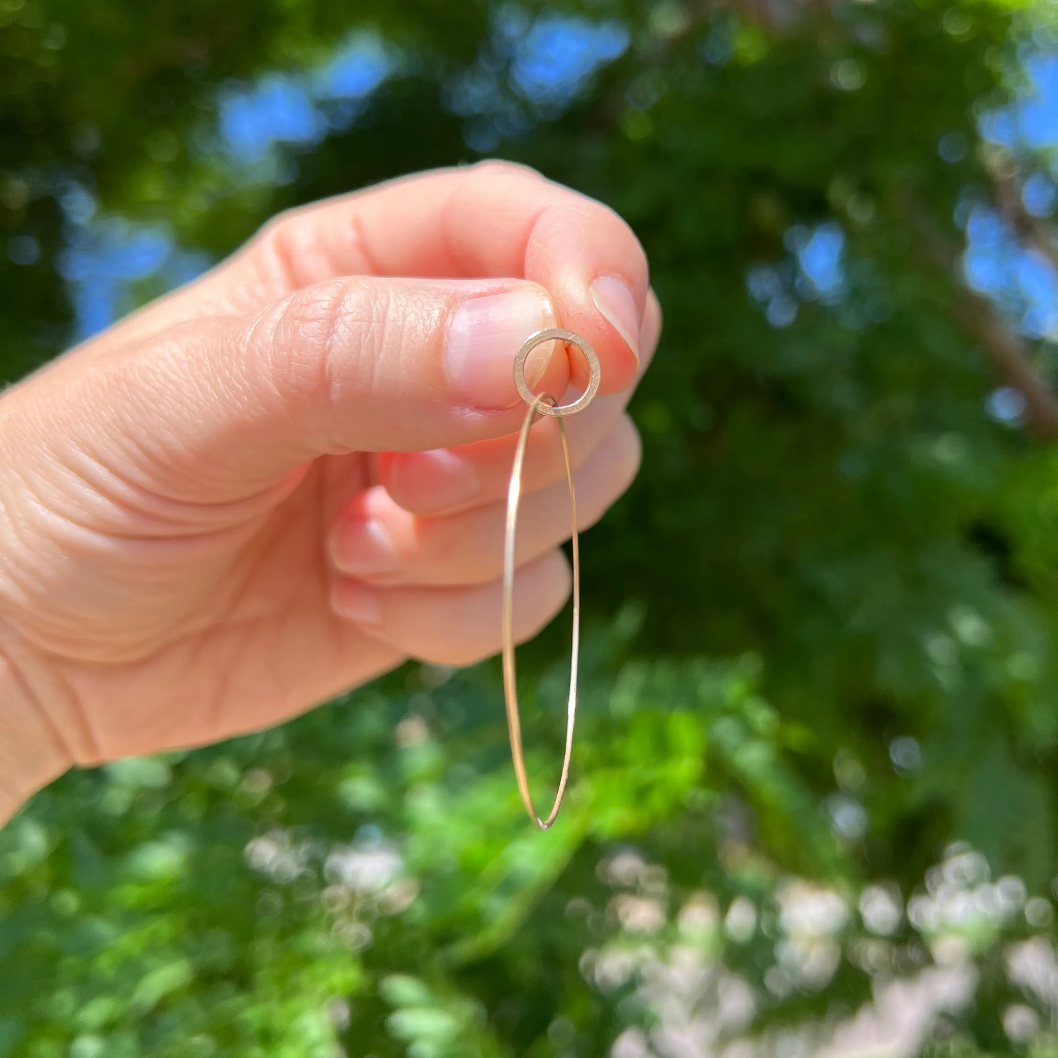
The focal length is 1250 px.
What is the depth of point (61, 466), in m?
0.169
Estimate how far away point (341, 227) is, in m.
0.198
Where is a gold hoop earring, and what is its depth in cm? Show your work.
Position in the image: (511, 528)
Edge pixels: (532, 820), (553, 329)
Size in the image = sqrt((553 - 532)**2 + (820 - 329)**2) = 491 px
True size ~ 6.2 cm
Distance = focal length * true size / size in the image = 1250 * 6.2 / 491 = 15.8 cm
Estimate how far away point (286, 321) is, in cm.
15.2
